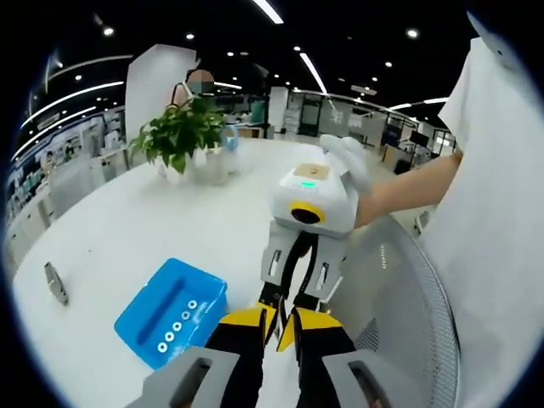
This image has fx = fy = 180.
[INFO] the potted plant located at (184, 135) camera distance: 48.9 cm
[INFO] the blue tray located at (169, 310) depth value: 22.7 cm
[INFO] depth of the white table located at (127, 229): 37.6 cm
